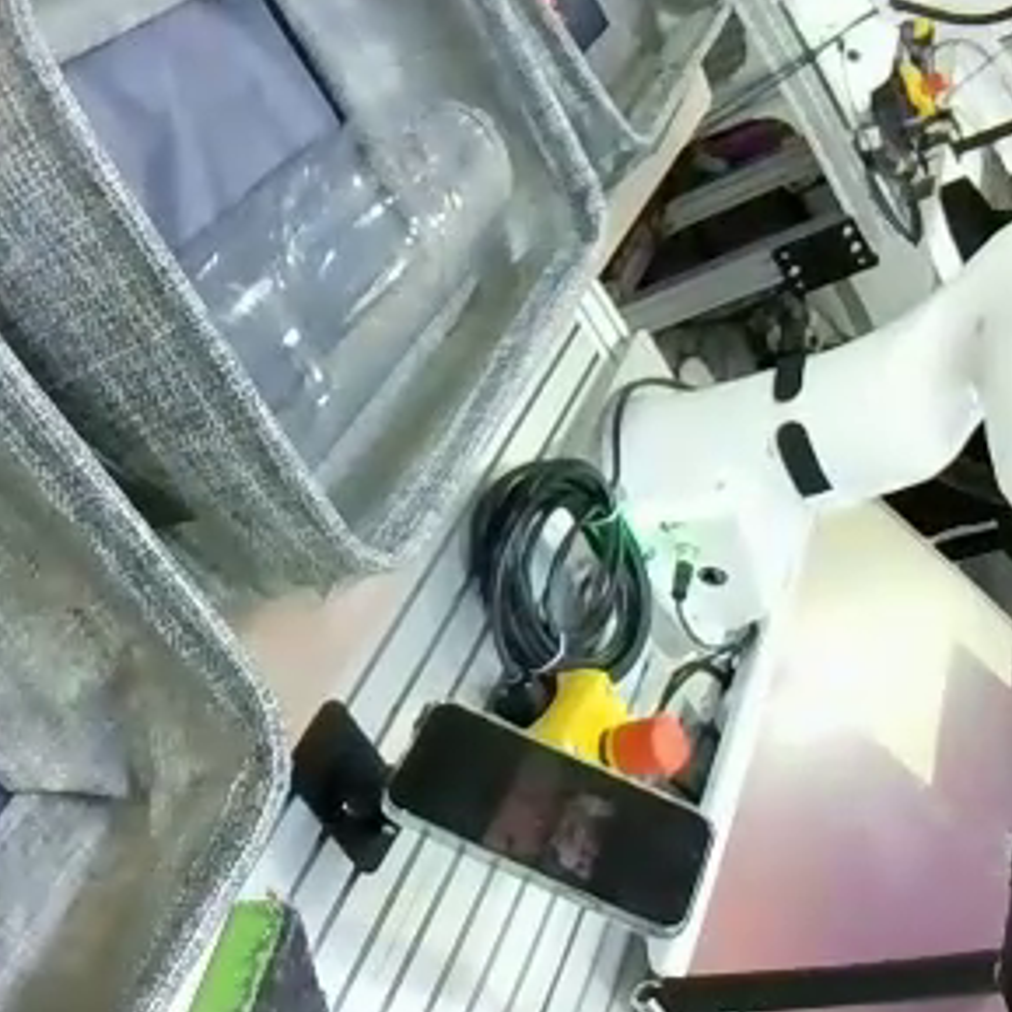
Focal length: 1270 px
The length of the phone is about sixteen centimetres.
